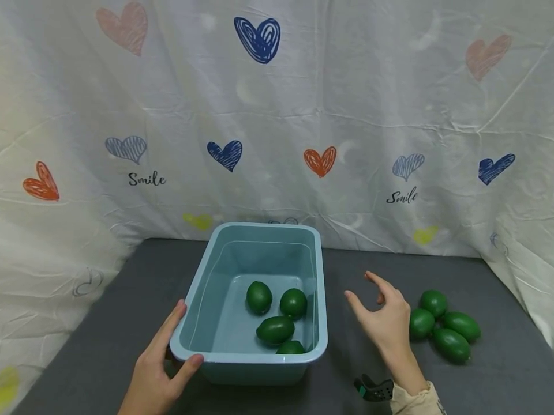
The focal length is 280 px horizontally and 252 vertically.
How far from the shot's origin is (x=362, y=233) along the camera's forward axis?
2.512 ft

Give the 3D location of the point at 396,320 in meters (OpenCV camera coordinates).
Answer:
(0.187, 0.197, 0.429)

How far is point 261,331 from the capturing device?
0.560 meters

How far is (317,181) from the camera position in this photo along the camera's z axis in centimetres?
64.1

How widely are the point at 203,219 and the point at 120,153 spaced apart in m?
0.259

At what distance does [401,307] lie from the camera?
0.445 meters

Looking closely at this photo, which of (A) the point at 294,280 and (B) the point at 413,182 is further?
(A) the point at 294,280

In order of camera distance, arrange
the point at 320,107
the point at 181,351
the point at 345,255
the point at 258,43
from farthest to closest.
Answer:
the point at 345,255 → the point at 320,107 → the point at 258,43 → the point at 181,351

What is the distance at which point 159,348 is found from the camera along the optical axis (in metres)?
0.410

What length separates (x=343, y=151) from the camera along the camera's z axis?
60.3 cm

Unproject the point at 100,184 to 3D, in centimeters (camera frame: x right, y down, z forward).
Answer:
(-39.7, -5.7, 68.3)

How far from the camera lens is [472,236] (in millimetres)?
695

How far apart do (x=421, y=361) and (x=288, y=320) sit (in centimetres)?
28.4

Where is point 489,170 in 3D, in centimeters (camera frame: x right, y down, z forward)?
(47.6, -9.2, 59.5)

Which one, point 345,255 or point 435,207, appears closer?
point 435,207

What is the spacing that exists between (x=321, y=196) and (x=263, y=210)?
158 millimetres

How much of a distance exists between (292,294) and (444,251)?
48.0 centimetres

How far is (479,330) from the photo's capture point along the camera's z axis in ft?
1.861

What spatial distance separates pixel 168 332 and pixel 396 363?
33.6cm

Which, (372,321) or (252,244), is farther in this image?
(252,244)

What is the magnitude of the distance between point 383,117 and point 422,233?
0.395 metres

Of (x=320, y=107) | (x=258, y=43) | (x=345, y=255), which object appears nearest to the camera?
(x=258, y=43)

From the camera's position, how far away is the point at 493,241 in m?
0.697
